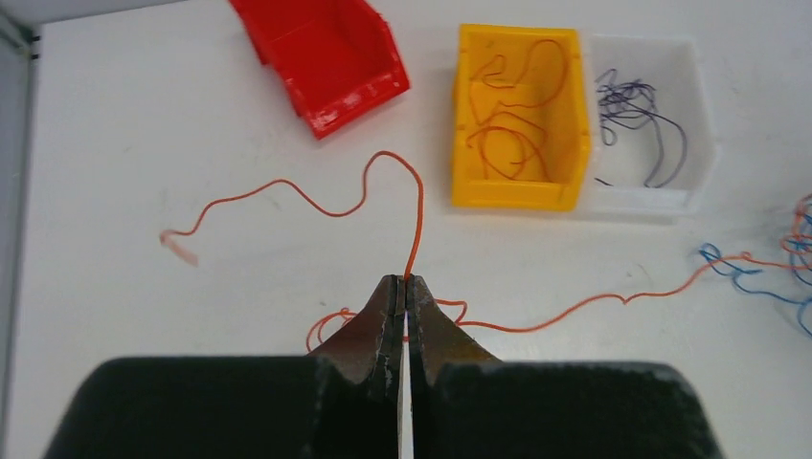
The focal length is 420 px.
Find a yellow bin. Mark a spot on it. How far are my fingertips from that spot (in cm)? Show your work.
Where the fingertips would meet: at (407, 285), depth ~ 14.9 cm
Yellow bin: at (523, 147), depth ~ 45.5 cm
Ahead = object depth - fingertip depth = 45.5 - 14.9 = 30.6 cm
Right of the fingertips ~ 12.4 cm
Down from the fingertips ~ -11.2 cm
Distance = sqrt(ahead**2 + right**2 + down**2) = sqrt(30.6**2 + 12.4**2 + (-11.2)**2) = 34.9 cm
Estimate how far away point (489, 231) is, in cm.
42.6
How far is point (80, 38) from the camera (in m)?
0.52
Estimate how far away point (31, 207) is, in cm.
44.3
